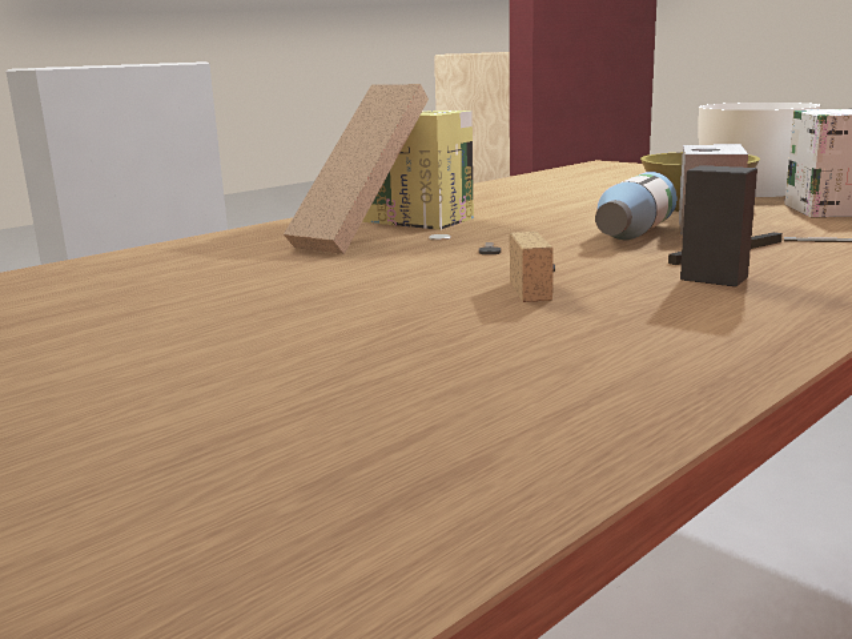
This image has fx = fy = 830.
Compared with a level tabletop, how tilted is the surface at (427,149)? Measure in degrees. 90
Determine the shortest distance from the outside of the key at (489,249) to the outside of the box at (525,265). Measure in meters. 0.093
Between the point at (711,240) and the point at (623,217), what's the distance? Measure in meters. 0.129
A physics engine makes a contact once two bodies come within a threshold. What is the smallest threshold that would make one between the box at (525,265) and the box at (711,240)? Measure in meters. 0.107
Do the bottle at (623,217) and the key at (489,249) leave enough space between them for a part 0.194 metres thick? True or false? false
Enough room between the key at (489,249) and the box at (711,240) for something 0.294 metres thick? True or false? false
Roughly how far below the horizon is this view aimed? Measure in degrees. 18
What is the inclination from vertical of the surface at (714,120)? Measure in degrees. 2
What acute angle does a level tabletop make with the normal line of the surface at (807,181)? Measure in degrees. 0
